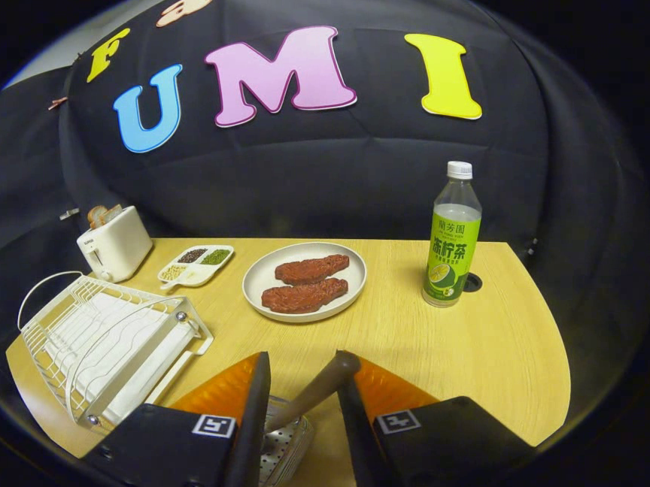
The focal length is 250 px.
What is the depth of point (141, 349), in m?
0.208
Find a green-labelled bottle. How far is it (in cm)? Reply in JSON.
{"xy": [457, 210], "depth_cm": 23.1}
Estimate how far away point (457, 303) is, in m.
0.293
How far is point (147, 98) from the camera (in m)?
0.473
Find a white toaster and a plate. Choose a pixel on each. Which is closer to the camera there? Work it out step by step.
White toaster: at (116, 243), depth ≈ 47.5 cm
Plate: at (260, 280), depth ≈ 41.3 cm
Comparison: 41.3 < 47.5
Answer: plate
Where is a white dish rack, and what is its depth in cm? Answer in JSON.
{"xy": [110, 334], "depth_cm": 32.8}
